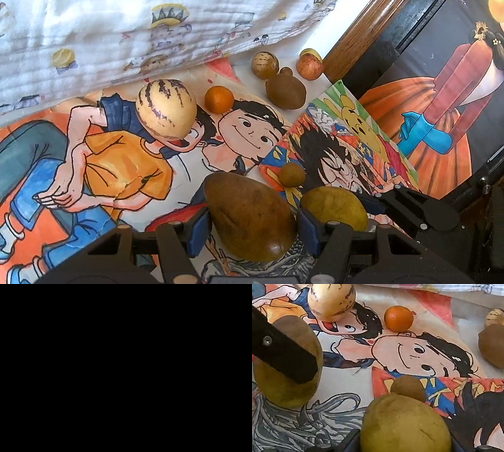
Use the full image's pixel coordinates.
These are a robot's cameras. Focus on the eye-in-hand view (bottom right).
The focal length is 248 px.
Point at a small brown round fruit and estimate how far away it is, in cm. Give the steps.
Position in the image: (408, 387)
Endpoints: (393, 381), (424, 391)
Apparent size = sqrt((424 - 393)^2 + (391 - 381)^2) = 33 px
Actual size: about 2.6 cm
Depth = focal length * actual size / apparent size = 248 * 2.6 / 33 = 19.5 cm
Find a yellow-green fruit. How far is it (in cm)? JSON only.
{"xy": [405, 447], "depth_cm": 10.8}
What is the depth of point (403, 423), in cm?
11.4
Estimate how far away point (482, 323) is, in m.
0.370
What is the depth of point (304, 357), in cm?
11.9
